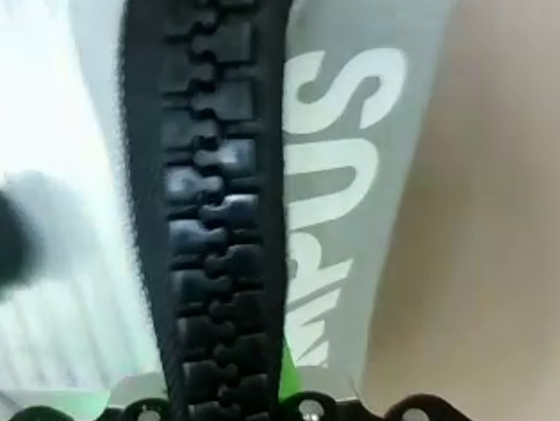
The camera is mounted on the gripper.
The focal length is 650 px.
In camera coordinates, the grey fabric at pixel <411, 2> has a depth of 5 inches.
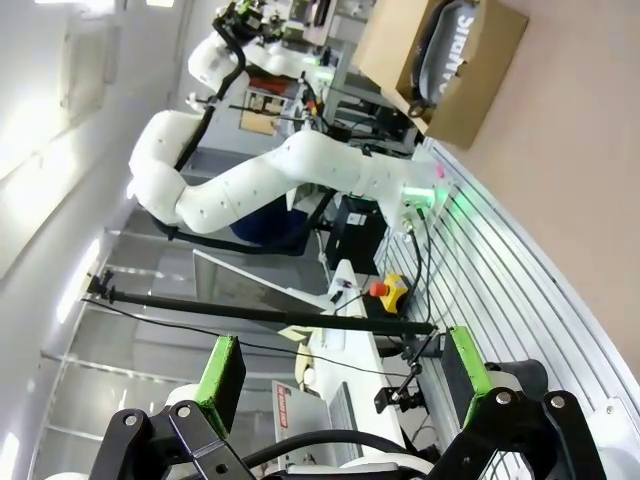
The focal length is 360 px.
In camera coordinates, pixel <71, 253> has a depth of 103 inches.
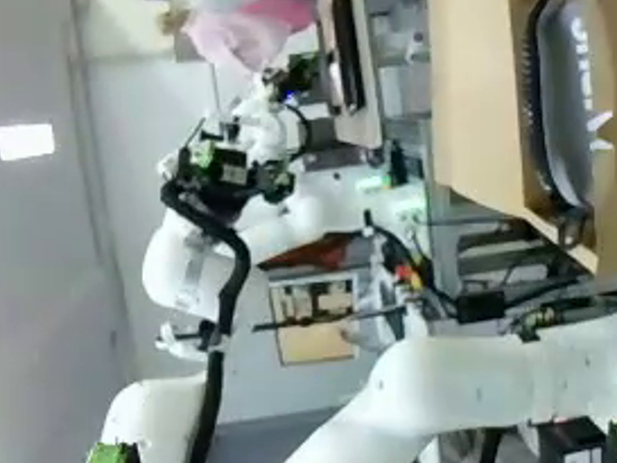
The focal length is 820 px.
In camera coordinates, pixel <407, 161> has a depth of 106 inches.
